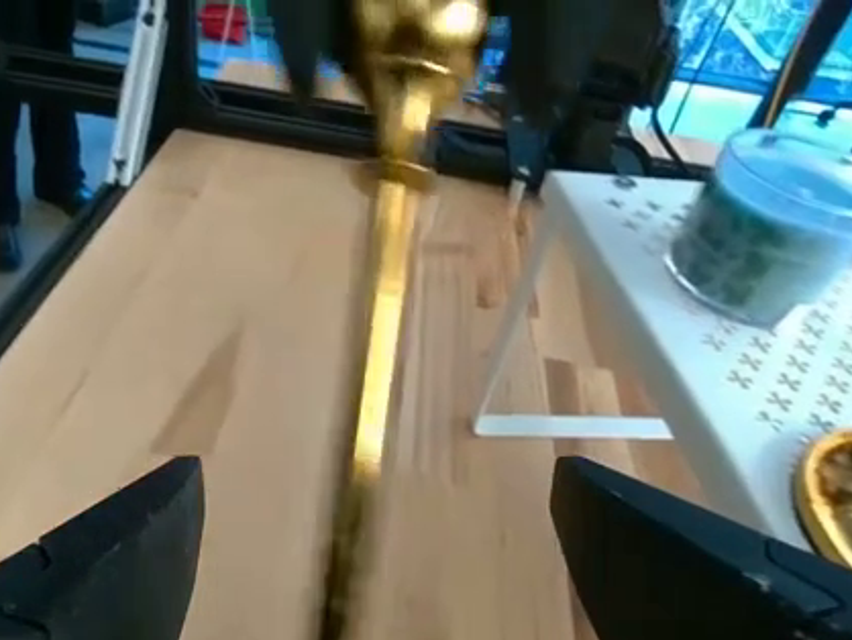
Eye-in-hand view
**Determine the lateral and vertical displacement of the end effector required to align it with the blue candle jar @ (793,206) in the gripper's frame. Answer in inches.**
4.9 to the right and 1.3 up

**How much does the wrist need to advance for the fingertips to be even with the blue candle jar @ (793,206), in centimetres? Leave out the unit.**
9.8

